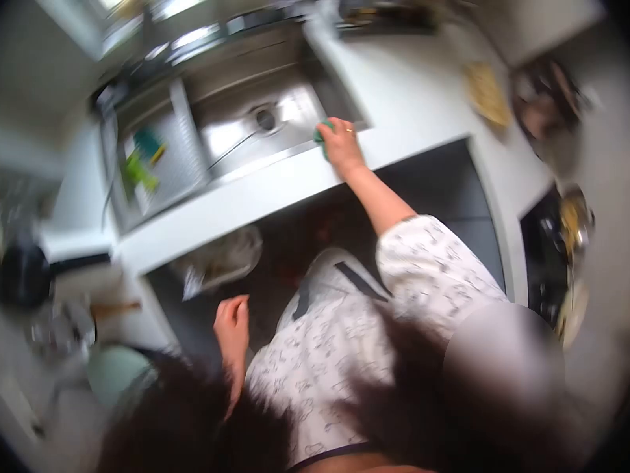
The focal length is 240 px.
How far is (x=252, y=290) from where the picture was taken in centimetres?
120.8

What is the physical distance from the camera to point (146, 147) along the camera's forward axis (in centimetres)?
53.6

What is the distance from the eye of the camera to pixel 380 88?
0.510 metres

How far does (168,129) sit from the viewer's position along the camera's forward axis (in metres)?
0.548

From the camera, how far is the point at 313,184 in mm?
516

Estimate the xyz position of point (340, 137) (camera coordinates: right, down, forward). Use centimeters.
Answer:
(5.3, -19.8, 45.8)

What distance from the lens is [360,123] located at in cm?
53.5

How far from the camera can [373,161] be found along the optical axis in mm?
551

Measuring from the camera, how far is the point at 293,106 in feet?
2.254

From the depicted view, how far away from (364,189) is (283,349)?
0.306 metres

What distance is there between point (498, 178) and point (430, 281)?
624 mm

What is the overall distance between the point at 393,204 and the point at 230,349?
1.253 ft

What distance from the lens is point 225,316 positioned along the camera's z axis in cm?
43.1

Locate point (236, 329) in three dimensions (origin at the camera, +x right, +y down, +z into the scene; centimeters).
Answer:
(-14.5, 17.6, 41.8)

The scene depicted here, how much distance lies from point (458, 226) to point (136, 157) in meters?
1.251

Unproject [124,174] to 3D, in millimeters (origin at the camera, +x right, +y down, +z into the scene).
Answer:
(-546, -171, 519)

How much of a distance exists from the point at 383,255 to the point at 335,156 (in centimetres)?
24.1
